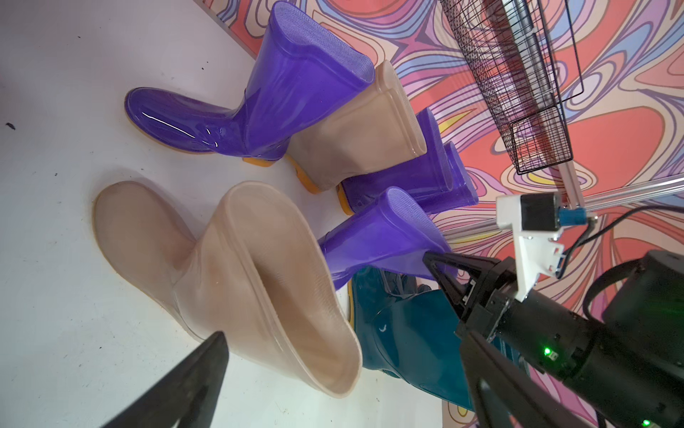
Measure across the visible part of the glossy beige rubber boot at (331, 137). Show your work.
True span ~ 25.8 cm
Endpoints: (288, 156), (409, 105)
Span in the image = sqrt((409 - 288)**2 + (156 - 105)**2) = 131 px
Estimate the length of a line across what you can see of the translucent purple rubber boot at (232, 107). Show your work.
True span ~ 28.7 cm
Endpoints: (170, 146), (342, 41)
Span in the image = sqrt((342 - 170)**2 + (146 - 41)**2) = 202 px
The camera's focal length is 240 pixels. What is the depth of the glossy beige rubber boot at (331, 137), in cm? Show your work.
Depth = focal length * true span / span in the image = 240 * 25.8 / 131 = 47.3 cm
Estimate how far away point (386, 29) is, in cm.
50.3
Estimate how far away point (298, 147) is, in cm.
49.4
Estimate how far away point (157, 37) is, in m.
0.408
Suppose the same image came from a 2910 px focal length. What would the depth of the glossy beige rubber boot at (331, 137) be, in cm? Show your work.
Depth = focal length * true span / span in the image = 2910 * 25.8 / 131 = 573.1 cm
